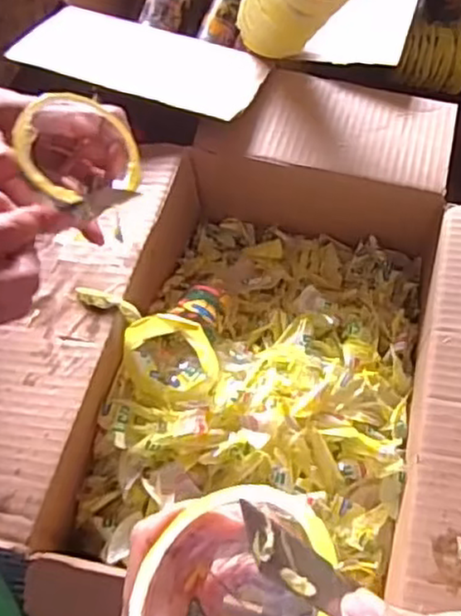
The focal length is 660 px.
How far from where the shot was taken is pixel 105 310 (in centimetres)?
53.0

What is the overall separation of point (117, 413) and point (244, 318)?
0.14 m

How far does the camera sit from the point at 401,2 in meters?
0.63

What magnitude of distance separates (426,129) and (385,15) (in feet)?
0.47

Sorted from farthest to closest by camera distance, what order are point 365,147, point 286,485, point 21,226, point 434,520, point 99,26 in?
point 99,26 > point 365,147 > point 286,485 > point 434,520 > point 21,226

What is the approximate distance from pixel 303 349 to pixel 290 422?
2.56 inches

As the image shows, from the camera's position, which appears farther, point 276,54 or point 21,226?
point 276,54

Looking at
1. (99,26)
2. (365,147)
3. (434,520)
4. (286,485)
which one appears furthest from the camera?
(99,26)

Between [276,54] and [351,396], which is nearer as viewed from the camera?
[351,396]

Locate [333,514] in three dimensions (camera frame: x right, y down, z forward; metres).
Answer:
(0.077, 0.148, 0.508)

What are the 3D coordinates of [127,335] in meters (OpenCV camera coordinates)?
(-0.076, 0.019, 0.525)

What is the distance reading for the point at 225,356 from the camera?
1.836ft

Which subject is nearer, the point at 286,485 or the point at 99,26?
the point at 286,485

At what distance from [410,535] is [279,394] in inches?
5.50

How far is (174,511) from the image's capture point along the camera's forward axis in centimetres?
27.2

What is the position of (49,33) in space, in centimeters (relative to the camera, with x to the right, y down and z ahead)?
(-17.4, -26.3, 63.1)

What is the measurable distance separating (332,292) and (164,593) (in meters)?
0.39

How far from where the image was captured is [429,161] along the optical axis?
563mm

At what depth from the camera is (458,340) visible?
1.628 ft

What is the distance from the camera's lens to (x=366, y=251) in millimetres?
624

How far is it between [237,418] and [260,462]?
0.04 m

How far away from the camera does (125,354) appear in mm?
534

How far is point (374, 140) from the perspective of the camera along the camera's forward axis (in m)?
0.58
